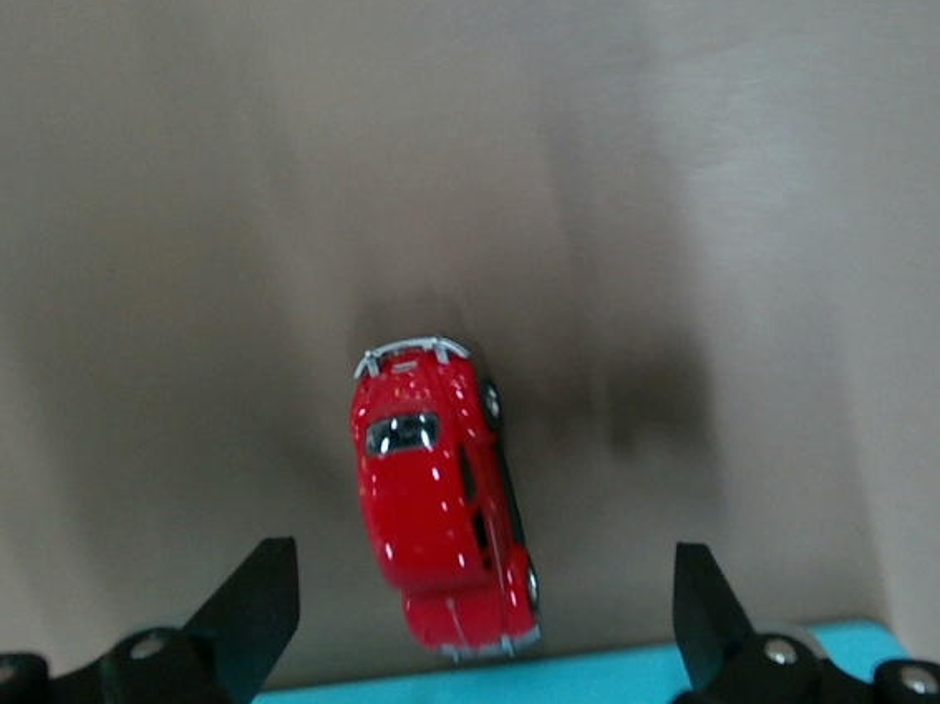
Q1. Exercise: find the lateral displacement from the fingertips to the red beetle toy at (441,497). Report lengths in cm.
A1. left by 1.5 centimetres

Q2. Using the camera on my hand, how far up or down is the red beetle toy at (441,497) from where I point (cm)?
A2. up by 1.0 centimetres

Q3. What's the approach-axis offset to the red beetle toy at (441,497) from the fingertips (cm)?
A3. 1.5 centimetres

